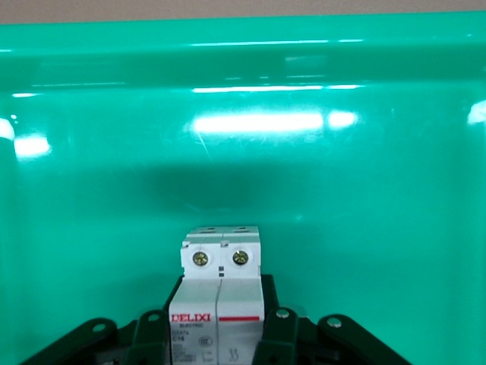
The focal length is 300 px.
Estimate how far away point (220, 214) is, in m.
0.17
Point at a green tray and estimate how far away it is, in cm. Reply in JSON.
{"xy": [329, 132], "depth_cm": 16.2}
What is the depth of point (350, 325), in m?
0.11
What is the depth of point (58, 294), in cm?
17.1
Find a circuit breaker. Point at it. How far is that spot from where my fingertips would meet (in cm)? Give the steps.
Where the fingertips would meet: at (225, 290), depth ≈ 16.4 cm
Circuit breaker: at (216, 308), depth ≈ 11.4 cm
Forward = object depth − fingertip depth = 11.4 − 16.4 = -5.0 cm
Right of the fingertips ≈ 0.0 cm
Down from the fingertips ≈ -1.1 cm
Total distance = √(forward² + right² + down²) = √((-5.0)² + 0.0² + (-1.1)²) = 5.1 cm
